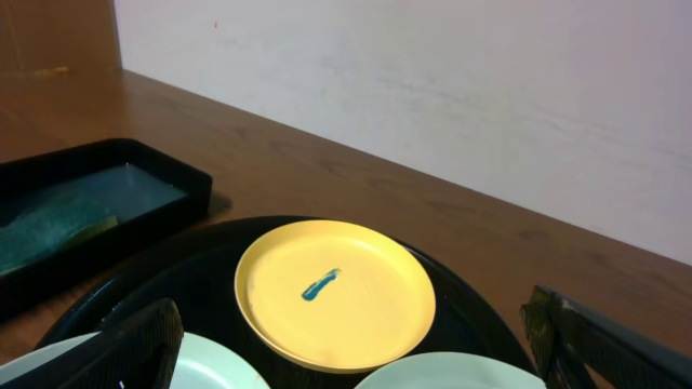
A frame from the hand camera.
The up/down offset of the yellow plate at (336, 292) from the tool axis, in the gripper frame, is 6 inches down.
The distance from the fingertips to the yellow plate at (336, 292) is 10 inches.
